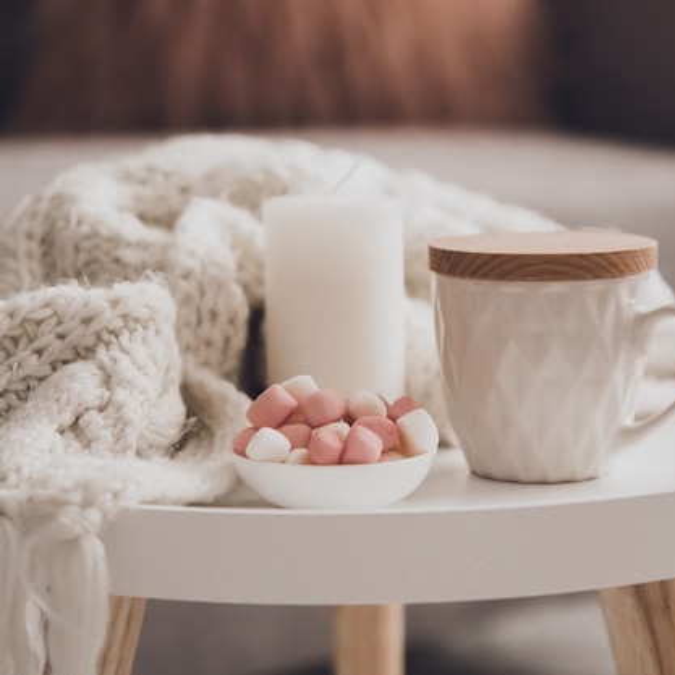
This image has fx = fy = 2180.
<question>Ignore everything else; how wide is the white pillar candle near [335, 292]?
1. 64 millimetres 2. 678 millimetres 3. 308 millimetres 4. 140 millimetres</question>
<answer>1</answer>
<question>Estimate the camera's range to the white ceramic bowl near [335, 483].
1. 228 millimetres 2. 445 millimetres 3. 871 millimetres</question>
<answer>3</answer>
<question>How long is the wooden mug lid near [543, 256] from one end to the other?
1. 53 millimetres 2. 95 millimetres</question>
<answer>2</answer>
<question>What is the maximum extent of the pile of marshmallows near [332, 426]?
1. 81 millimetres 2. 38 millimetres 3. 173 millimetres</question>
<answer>1</answer>
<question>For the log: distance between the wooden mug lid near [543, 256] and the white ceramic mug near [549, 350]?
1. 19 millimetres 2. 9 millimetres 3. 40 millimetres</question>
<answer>3</answer>
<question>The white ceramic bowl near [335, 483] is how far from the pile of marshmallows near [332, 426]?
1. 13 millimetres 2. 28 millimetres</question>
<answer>2</answer>
